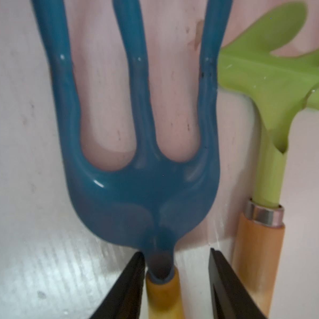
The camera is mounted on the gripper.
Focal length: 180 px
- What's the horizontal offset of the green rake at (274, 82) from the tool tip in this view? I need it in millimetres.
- Right by 47 mm.
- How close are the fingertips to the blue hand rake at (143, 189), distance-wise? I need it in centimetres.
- 4.2 cm.
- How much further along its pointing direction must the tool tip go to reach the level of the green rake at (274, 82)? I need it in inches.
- 1.3 in.
